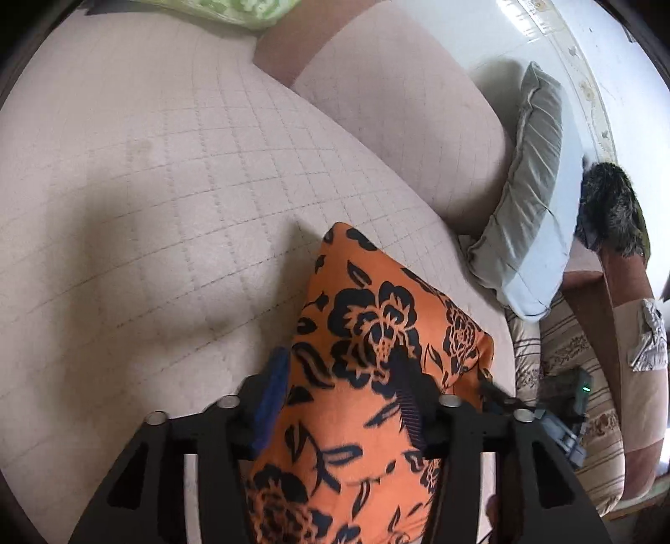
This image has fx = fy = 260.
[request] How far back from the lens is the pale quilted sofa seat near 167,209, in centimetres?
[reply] 14.5 centimetres.
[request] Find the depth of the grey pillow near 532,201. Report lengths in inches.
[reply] 15.5 inches.
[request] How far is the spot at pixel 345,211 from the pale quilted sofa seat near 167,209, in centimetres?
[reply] 17.9 centimetres.
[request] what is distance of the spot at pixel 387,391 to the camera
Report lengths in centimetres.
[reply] 13.7 centimetres.
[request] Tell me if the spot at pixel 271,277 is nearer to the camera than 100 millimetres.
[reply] No.
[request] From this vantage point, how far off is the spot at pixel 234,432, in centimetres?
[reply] 6.8 centimetres.
